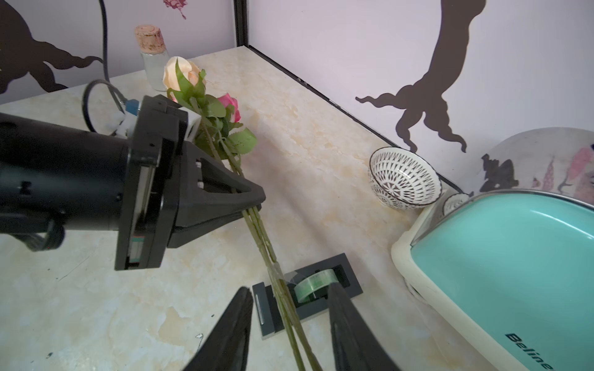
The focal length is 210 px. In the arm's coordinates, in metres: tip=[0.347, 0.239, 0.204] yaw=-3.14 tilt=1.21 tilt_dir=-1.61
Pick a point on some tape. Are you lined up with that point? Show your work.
Tape: pixel (314, 284)
Going straight down, the gripper lands at: (269, 347)
Offset right in the image ≈ 0.040 m
Offset up in the image ≈ 0.043 m
Image right, in the arm's axes = (cos(yaw), sin(yaw)) = (cos(-3.14), sin(-3.14)) = (-1.000, -0.002)
Image up, in the arm's axes = (-sin(yaw), cos(yaw)) = (0.002, -1.000)
Move = offset right × image right + offset up × image up = 0.040 × (-1.000, -0.002) + 0.043 × (0.002, -1.000) = (-0.040, -0.043) m
Target = tip + move = (0.347, 0.239) + (-0.040, -0.043) = (0.307, 0.196) m
Distance to move = √((-0.040)² + (-0.043)²) = 0.059 m
Lined up (within 0.02 m)? 0.059 ≥ 0.02, so no
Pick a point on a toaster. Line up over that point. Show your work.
Toaster: pixel (514, 257)
Going straight down, the gripper lands at: (269, 347)
Offset right in the image ≈ 0.208 m
Offset up in the image ≈ 0.052 m
Image right, in the arm's axes = (cos(yaw), sin(yaw)) = (cos(-3.14), sin(-3.14)) = (-1.000, -0.002)
Image up, in the arm's axes = (-sin(yaw), cos(yaw)) = (0.002, -1.000)
Move = offset right × image right + offset up × image up = 0.208 × (-1.000, -0.002) + 0.052 × (0.002, -1.000) = (-0.208, -0.052) m
Target = tip + move = (0.347, 0.239) + (-0.208, -0.052) = (0.139, 0.187) m
Distance to move = √((-0.208)² + (-0.052)²) = 0.214 m
Lined up before moving (within 0.02 m)? 0.214 ≥ 0.02, so no
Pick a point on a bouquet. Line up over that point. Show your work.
Bouquet: pixel (241, 141)
Going straight down, the gripper lands at: (269, 347)
Offset right in the image ≈ -0.053 m
Offset up in the image ≈ 0.168 m
Image right, in the arm's axes = (cos(yaw), sin(yaw)) = (cos(-3.14), sin(-3.14)) = (-1.000, -0.002)
Image up, in the arm's axes = (-sin(yaw), cos(yaw)) = (0.002, -1.000)
Move = offset right × image right + offset up × image up = -0.053 × (-1.000, -0.002) + 0.168 × (0.002, -1.000) = (0.053, -0.168) m
Target = tip + move = (0.347, 0.239) + (0.053, -0.168) = (0.400, 0.071) m
Distance to move = √(0.053² + (-0.168)²) = 0.176 m
Lined up before moving (within 0.02 m)? 0.176 ≥ 0.02, so no
